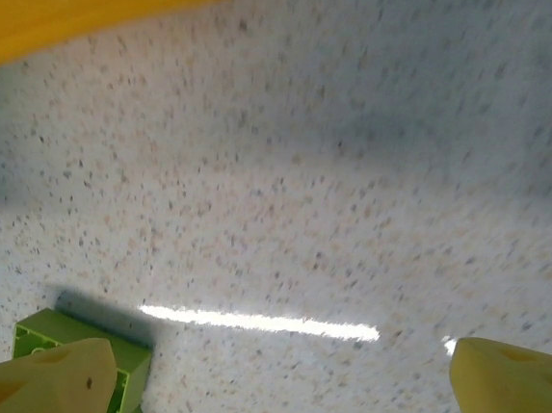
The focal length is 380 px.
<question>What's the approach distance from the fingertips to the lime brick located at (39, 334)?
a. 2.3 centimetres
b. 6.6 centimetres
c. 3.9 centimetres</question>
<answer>b. 6.6 centimetres</answer>
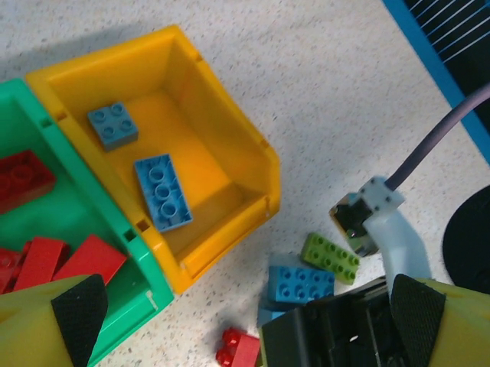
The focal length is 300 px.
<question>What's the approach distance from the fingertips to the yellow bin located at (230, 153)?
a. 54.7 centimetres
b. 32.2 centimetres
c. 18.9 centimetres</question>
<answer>c. 18.9 centimetres</answer>
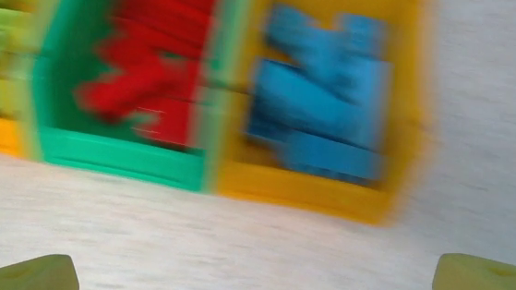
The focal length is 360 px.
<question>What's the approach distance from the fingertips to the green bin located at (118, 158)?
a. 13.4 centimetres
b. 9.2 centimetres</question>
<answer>a. 13.4 centimetres</answer>
